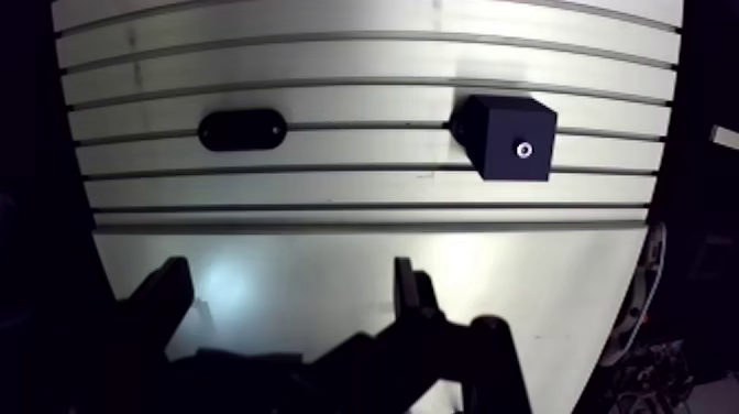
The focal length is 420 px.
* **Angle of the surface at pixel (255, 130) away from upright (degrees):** 76
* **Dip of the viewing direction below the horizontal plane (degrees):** 65
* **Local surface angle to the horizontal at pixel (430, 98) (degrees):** 0
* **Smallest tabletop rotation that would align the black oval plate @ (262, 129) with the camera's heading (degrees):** 89
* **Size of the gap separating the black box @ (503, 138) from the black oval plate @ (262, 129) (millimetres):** 182
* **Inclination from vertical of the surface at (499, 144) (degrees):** 89
